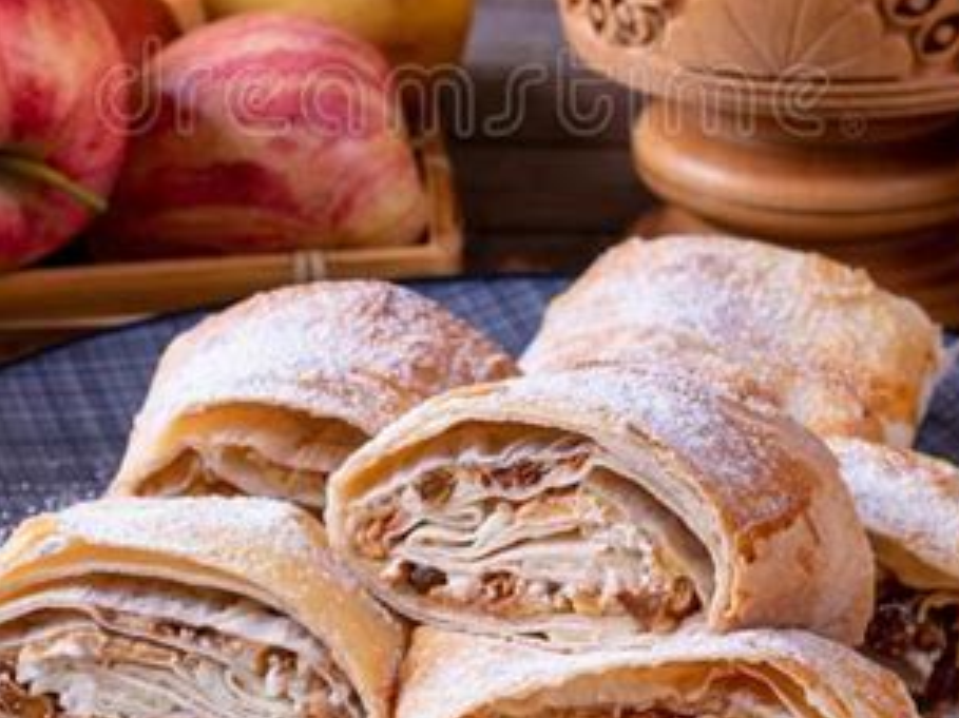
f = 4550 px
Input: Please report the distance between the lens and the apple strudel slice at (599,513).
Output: 33.6 inches
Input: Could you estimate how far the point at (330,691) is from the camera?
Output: 33.4 inches
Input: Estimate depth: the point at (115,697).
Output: 33.8 inches
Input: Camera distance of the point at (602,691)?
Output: 32.5 inches
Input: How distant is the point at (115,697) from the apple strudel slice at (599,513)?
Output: 3.8 inches
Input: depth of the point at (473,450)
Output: 34.0 inches
